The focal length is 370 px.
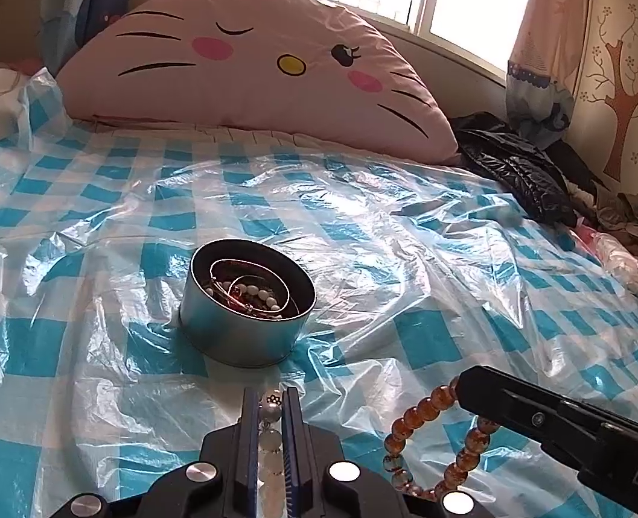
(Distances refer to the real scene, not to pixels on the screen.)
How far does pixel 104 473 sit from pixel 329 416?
0.146 m

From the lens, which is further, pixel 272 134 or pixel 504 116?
pixel 504 116

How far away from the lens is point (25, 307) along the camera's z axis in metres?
0.221

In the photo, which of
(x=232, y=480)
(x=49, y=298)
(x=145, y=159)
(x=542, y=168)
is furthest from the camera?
(x=542, y=168)

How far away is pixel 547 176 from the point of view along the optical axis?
96.6 centimetres

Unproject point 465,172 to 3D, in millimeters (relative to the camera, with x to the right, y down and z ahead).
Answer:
(414, -248, 972)

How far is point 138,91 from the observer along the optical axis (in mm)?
722

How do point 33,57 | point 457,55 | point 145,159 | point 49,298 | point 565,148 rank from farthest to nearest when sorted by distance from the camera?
1. point 565,148
2. point 457,55
3. point 33,57
4. point 145,159
5. point 49,298

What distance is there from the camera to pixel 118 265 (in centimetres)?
29.4

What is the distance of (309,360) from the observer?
27.9cm

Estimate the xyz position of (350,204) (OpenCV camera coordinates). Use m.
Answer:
(0.051, -0.088, 0.594)

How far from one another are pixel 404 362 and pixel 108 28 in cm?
94.3

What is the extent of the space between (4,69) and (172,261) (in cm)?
74.7

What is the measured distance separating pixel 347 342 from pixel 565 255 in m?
0.755

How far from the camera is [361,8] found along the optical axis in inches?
47.89

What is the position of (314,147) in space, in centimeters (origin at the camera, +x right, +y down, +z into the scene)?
(-0.5, -26.7, 86.6)

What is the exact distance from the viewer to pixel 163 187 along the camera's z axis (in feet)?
1.706

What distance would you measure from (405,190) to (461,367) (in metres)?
0.519

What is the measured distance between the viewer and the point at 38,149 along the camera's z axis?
0.506 meters

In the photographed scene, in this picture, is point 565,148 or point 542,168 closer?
point 542,168

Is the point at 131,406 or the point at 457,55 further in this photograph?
the point at 457,55

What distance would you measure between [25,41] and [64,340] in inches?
44.11

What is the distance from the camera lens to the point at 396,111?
933 mm
